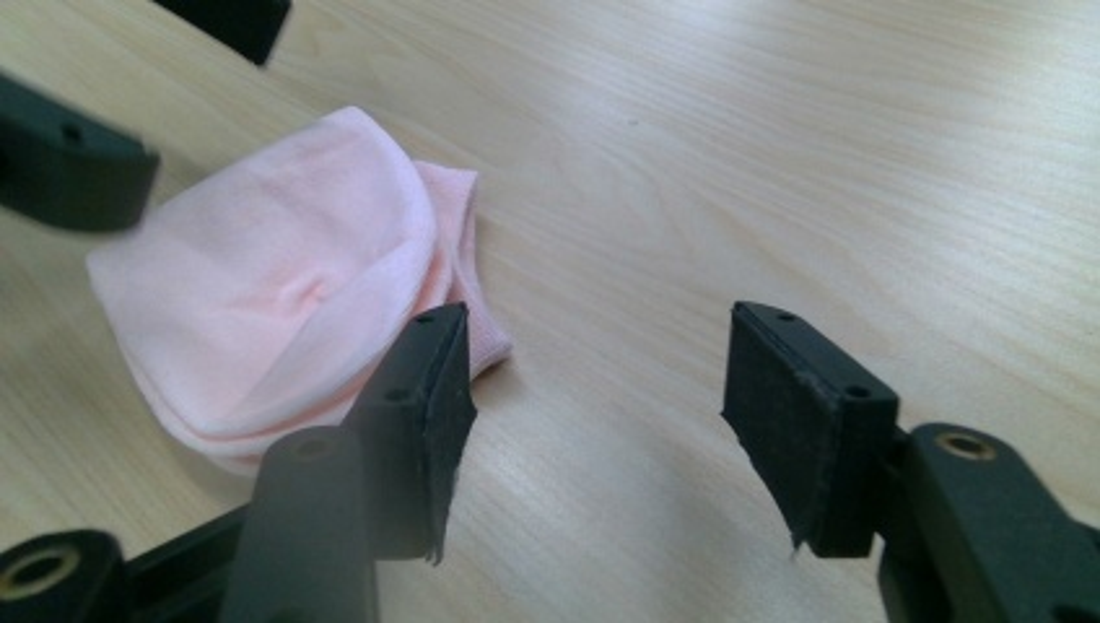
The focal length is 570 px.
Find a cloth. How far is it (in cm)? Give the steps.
Position in the image: (286, 312)
Edges: (131, 368), (471, 213)
Size in pixels = √((471 - 131)² + (368 - 213)²) = 374 px
Physical size ≈ 8.9 cm
Distance = focal length × physical size / size in pixels = 570 × 8.9 / 374 = 13.6 cm
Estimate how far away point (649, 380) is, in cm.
14.1
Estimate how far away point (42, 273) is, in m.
0.169
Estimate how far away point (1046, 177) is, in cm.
18.1
